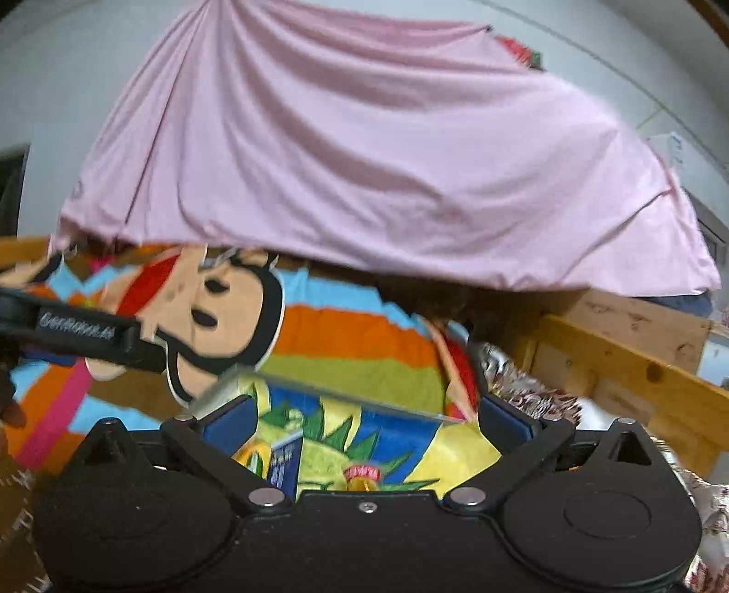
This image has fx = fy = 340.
Q: How far is it from the point at (645, 161) over to the point at (556, 48) (m)?
A: about 0.771 metres
Q: How far is it from the point at (424, 302) over to the point at (277, 437) (m)?
A: about 0.441 metres
Q: How far is it from the point at (290, 483) over to the point at (227, 291) (m)?
A: about 0.339 metres
